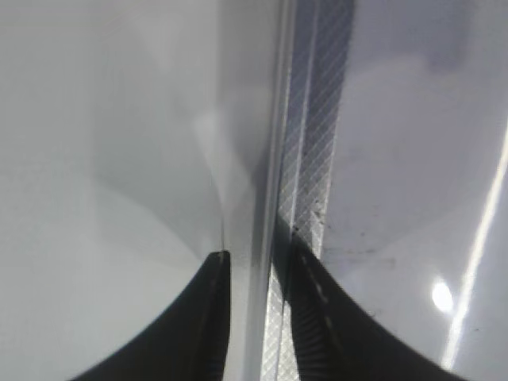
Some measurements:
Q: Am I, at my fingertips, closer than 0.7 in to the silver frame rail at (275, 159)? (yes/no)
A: No
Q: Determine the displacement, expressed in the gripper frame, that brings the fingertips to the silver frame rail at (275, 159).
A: Right by 0.2 in; up by 1.5 in; forward by 0.5 in
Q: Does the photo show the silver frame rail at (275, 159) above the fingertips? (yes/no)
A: Yes
